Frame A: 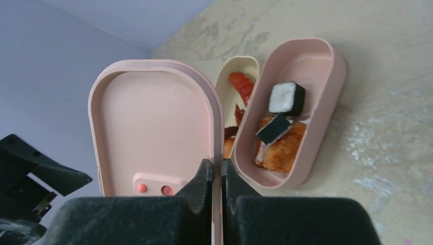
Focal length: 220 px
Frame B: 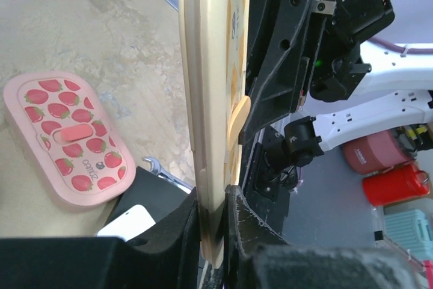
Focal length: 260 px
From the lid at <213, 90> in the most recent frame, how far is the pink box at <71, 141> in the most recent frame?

30.9 centimeters.

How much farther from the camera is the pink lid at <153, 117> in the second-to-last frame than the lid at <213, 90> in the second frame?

7.3 centimeters.

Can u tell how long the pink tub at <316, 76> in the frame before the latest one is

19.0 centimeters.

